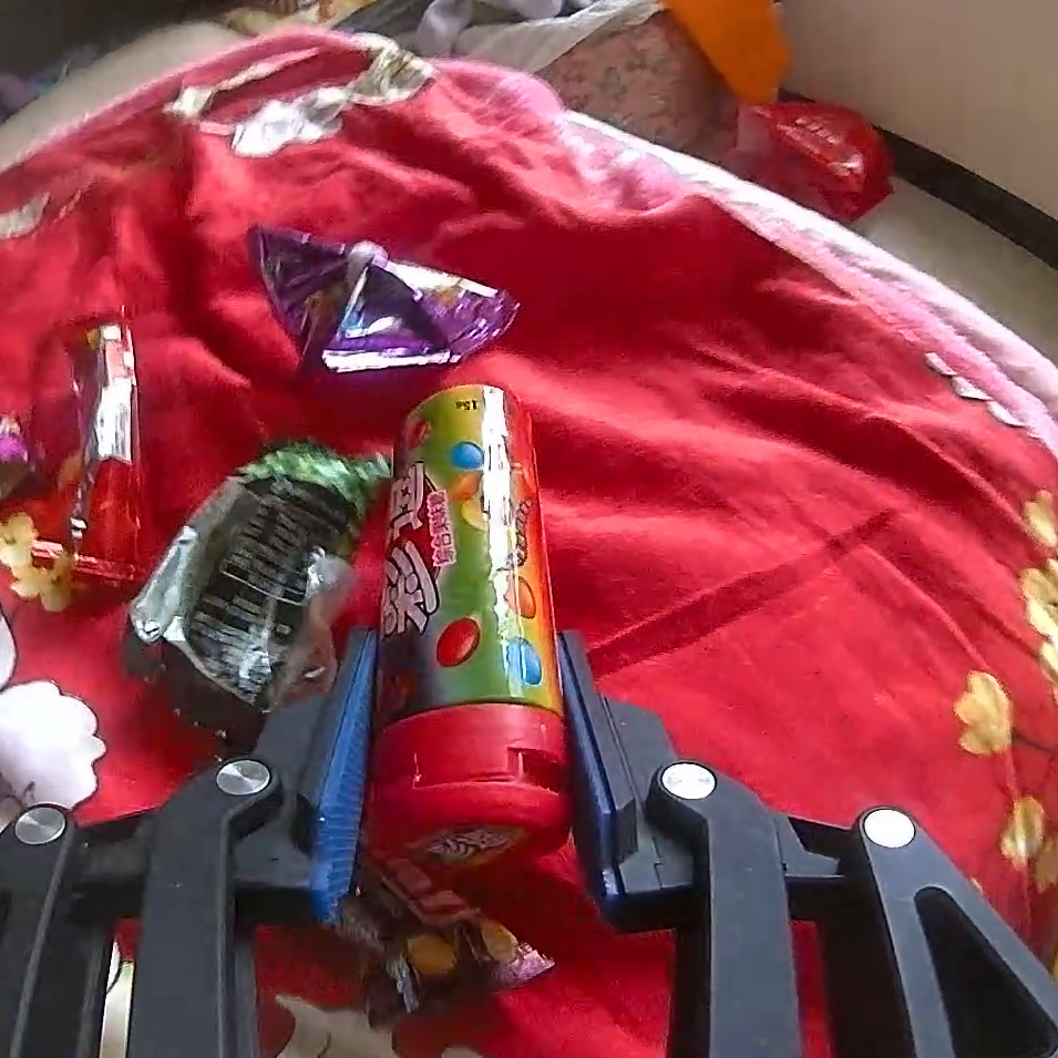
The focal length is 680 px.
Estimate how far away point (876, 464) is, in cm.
15.7
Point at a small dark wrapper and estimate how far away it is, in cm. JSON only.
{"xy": [438, 958], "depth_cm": 9.6}
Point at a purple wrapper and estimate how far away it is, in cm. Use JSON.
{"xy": [377, 299], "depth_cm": 18.5}
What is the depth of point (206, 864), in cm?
6.2
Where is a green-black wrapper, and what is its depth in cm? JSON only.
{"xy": [260, 587], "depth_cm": 14.6}
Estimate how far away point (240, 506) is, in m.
0.16
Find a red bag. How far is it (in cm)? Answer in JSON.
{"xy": [814, 150], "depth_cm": 105.8}
